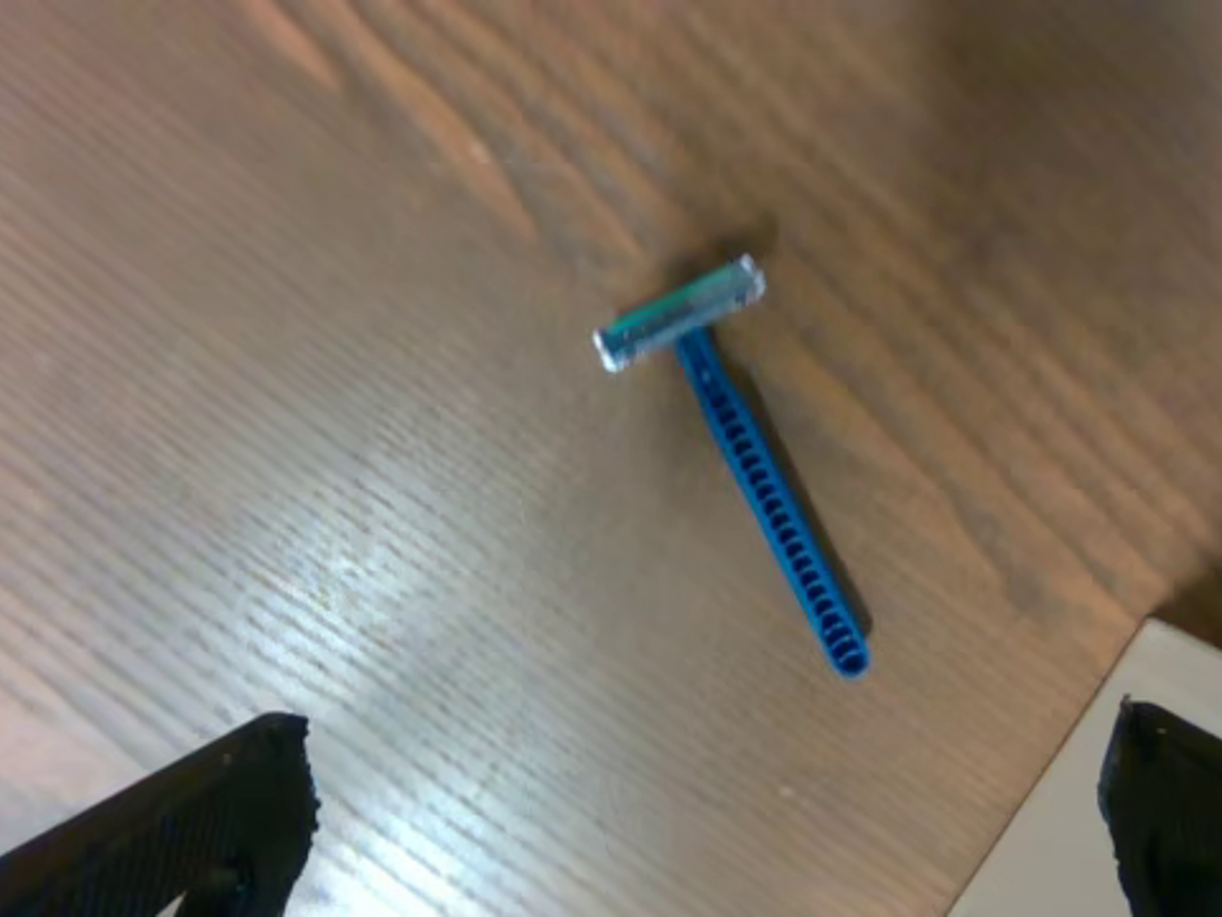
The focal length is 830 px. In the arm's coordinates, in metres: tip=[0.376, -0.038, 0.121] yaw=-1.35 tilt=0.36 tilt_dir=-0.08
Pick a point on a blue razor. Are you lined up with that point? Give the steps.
Blue razor: pixel (744, 469)
Spot straight below the gripper: (632, 527)
Error right in the picture ≈ 0.029 m
Error up in the picture ≈ 0.017 m
Picture right, in the arm's axes = (cos(yaw), sin(yaw)) = (cos(-1.35), sin(-1.35)) = (0.219, -0.976)
Picture up, in the arm's axes = (-sin(yaw), cos(yaw)) = (0.976, 0.219)
Move = error right × picture right + error up × picture up = 0.029 × (0.219, -0.976) + 0.017 × (0.976, 0.219) = (0.023, -0.025) m
New position = tip + move = (0.376, -0.038) + (0.023, -0.025) = (0.399, -0.063) m
Length of the move = √(0.023² + (-0.025)²) = 0.034 m
Lined up (within 0.02 m)? 0.034 ≥ 0.02, so no
